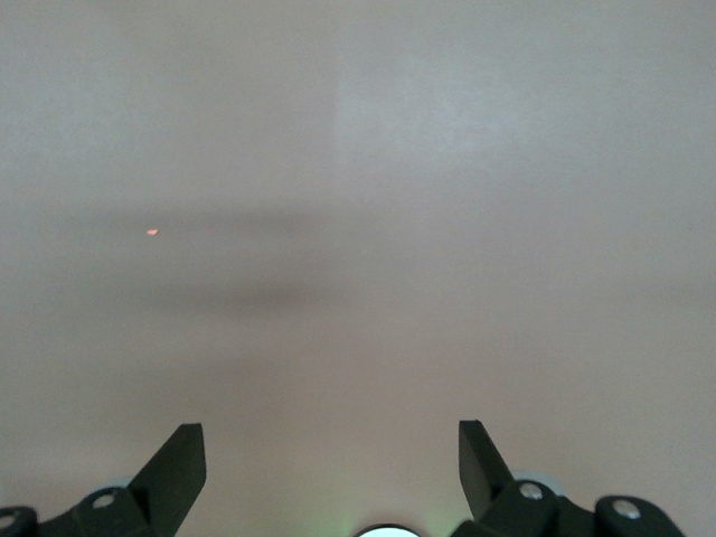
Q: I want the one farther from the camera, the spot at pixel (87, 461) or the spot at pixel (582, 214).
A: The spot at pixel (87, 461)
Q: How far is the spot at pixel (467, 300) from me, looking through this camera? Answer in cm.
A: 59.6 centimeters
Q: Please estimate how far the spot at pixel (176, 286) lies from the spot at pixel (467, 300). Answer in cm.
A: 40.1 centimeters
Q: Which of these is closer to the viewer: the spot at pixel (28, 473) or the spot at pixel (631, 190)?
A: The spot at pixel (631, 190)
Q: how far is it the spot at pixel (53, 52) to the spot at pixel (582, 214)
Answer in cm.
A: 69.0 centimeters
